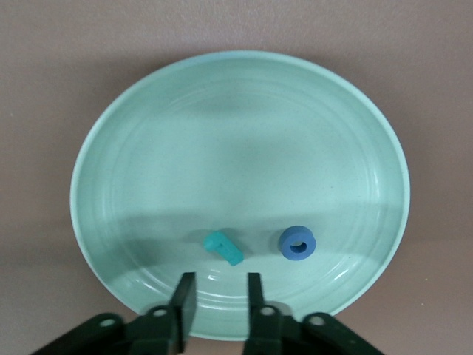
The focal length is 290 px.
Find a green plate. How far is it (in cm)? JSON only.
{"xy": [244, 148], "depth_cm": 17.1}
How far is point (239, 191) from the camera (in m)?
0.184
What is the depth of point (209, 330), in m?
0.210
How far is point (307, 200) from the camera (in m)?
0.188
